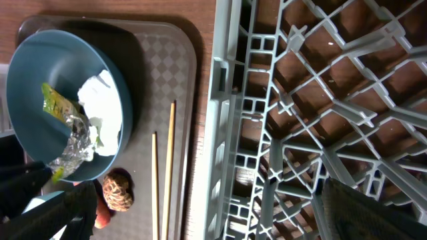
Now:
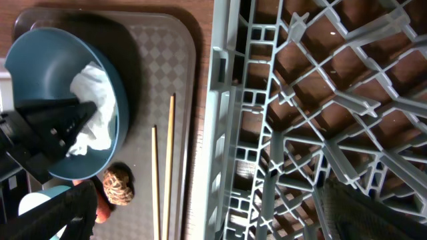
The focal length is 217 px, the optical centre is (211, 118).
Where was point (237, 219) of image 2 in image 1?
[237, 225]
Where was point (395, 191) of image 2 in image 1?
[393, 199]
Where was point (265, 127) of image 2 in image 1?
[265, 135]
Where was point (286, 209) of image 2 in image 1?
[285, 216]
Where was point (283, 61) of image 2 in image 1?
[282, 69]
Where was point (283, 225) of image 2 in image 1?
[283, 232]
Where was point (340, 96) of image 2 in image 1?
[338, 105]
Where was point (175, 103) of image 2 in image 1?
[176, 109]
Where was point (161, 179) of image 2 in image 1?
[161, 185]
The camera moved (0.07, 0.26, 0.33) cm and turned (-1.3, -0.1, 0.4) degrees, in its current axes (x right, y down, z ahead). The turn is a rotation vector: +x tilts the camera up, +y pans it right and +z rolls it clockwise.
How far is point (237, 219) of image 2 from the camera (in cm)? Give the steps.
Same point in image 1: (237, 225)
Lens distortion: small
Without the rotation = (237, 225) rotated by (1.3, 0.1, -0.4) degrees = (238, 219)
Shift in x = 238 − 237 = 1 px, too small to triangulate
Depth ≈ 28.2 cm
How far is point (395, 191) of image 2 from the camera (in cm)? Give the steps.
Same point in image 1: (393, 199)
Lens distortion: small
Without the rotation = (393, 199) rotated by (1.3, 0.1, -0.4) degrees = (393, 192)
Shift in x = 393 − 395 = -2 px, too small to triangulate
Depth ≈ 21.5 cm
